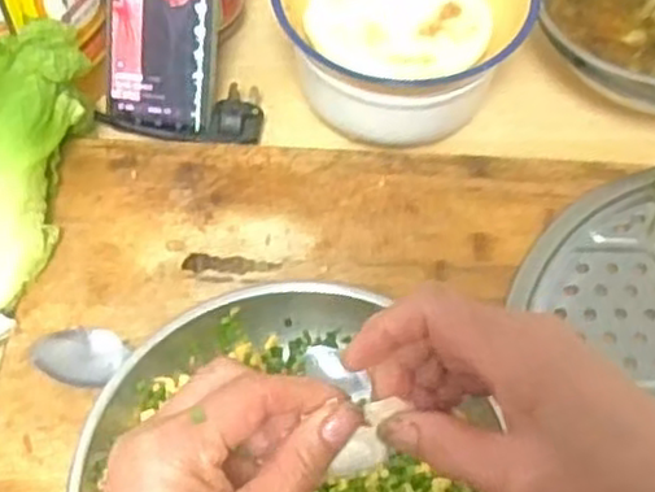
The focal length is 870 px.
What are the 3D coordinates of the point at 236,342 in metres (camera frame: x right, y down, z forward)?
(-0.052, 0.055, 0.508)

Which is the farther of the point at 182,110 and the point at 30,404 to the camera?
the point at 182,110

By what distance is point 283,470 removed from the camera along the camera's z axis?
1.032 feet

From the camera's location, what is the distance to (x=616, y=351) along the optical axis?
1.710ft

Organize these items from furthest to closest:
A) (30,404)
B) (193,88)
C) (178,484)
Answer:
(193,88) > (30,404) > (178,484)

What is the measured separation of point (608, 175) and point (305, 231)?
0.210 metres

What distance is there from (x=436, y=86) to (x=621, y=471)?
0.343 m

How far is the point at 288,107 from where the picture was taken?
66.8 centimetres

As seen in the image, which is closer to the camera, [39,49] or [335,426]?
[335,426]

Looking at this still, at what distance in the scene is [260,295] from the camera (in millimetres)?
508

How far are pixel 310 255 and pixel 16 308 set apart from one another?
7.20 inches

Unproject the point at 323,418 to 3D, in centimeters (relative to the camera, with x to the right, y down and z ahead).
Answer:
(-0.1, 6.3, 32.4)

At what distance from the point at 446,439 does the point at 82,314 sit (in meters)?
0.295

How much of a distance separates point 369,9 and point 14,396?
0.333 m

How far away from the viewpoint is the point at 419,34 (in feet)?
1.904

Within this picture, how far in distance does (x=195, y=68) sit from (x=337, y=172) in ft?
0.419

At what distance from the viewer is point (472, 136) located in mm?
647

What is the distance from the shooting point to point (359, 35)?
0.577 metres

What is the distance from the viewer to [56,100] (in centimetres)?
57.1

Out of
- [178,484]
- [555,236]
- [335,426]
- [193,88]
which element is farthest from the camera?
[193,88]

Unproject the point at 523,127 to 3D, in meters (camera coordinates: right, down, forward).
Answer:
(0.148, -0.089, 0.656)

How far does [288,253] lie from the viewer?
0.563m
